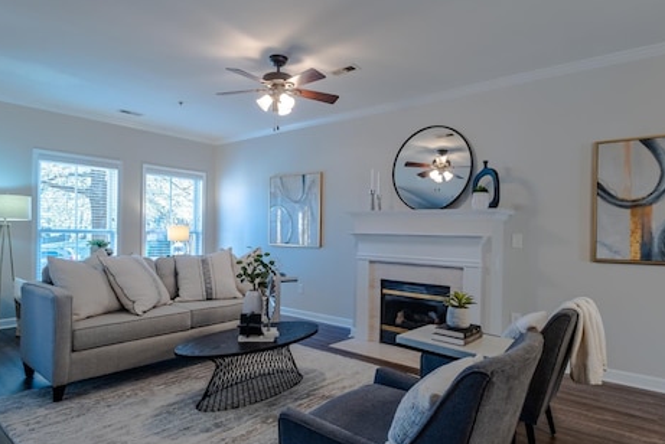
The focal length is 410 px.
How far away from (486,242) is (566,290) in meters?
0.77

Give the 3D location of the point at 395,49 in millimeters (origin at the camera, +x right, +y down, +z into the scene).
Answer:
(518, -1392, 3397)

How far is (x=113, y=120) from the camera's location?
5.73m

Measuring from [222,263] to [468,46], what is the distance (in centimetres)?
303

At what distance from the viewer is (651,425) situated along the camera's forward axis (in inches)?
100

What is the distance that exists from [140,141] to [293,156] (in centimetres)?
227

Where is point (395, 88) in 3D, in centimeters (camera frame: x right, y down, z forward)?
(66, -137, 429)

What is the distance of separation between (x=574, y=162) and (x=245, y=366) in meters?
3.33

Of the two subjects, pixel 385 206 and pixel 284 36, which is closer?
pixel 284 36

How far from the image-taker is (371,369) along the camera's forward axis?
3.57 metres

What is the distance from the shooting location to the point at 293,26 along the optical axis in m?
3.04

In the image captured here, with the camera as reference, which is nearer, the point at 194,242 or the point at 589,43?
the point at 589,43

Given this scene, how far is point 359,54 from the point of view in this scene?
11.4 ft

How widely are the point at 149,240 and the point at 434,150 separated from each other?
4336 millimetres

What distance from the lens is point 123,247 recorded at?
5.86 m

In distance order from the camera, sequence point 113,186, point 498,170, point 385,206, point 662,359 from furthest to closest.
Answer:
point 113,186 > point 385,206 > point 498,170 > point 662,359

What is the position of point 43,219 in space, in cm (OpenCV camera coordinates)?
(-358, -2, 519)

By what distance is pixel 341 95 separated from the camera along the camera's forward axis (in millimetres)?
4535

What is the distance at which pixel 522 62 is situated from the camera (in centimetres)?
359

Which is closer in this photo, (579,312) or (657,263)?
(579,312)

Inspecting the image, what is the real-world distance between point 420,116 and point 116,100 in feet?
11.5

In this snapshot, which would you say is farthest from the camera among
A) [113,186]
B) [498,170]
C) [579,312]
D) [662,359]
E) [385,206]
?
[113,186]

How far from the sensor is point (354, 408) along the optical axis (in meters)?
1.81
